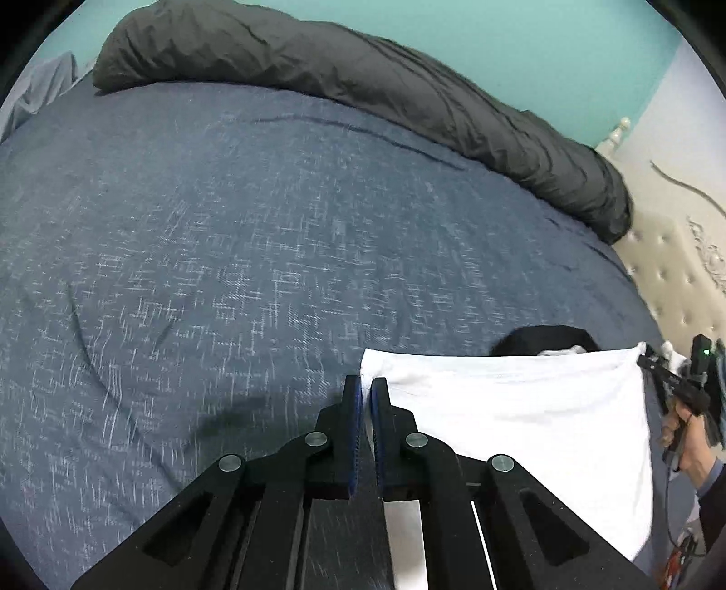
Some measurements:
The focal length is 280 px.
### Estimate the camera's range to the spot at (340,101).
17.7 inches

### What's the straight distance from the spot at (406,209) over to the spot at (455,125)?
15.8 inches

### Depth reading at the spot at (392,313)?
8.1 inches

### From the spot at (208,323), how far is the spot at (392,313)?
5.0 inches

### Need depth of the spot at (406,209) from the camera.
12.0 inches

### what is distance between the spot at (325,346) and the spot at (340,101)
20.6 inches

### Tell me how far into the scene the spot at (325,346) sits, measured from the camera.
6.6 inches

